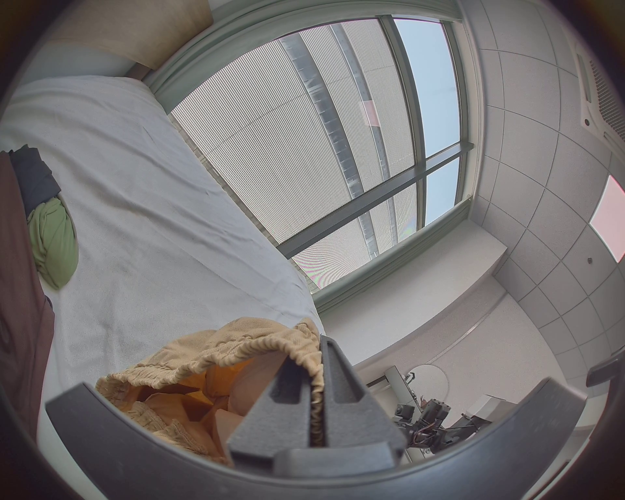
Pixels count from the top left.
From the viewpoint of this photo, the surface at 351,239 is 6 ft away.
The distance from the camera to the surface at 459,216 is 6 ft.
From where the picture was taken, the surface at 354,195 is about 5 ft away.
